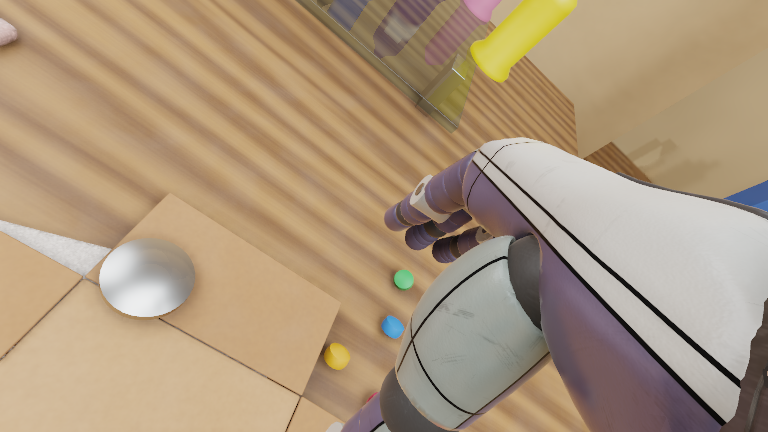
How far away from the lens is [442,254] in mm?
208

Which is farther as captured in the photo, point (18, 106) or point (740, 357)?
point (18, 106)

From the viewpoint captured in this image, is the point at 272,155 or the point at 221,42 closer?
the point at 272,155

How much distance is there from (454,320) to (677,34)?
57.49 inches

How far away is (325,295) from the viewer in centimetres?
40.7

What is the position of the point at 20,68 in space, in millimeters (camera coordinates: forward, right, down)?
(353, -331, -134)

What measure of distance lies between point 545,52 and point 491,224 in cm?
138.0

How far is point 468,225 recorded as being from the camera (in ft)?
2.077

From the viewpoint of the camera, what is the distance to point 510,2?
1204 millimetres

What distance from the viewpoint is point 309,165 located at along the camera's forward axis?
498 mm

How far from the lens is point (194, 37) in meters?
0.486

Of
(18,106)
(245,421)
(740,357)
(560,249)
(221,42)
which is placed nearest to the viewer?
(740,357)

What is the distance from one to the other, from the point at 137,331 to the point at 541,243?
0.327 m

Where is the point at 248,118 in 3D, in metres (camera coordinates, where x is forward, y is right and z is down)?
(0.476, -0.166, -0.119)

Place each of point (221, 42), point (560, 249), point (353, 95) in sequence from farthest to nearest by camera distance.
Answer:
1. point (353, 95)
2. point (221, 42)
3. point (560, 249)

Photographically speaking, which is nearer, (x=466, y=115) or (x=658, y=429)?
(x=658, y=429)

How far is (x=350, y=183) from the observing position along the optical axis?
1.721 feet

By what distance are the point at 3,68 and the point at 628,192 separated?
0.488 meters

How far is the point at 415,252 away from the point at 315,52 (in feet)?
1.152

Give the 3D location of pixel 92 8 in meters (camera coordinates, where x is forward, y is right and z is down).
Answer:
(0.423, -0.317, -0.226)

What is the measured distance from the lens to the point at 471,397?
0.085 meters

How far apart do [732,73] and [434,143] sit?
0.690 meters

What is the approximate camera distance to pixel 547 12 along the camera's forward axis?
582 millimetres
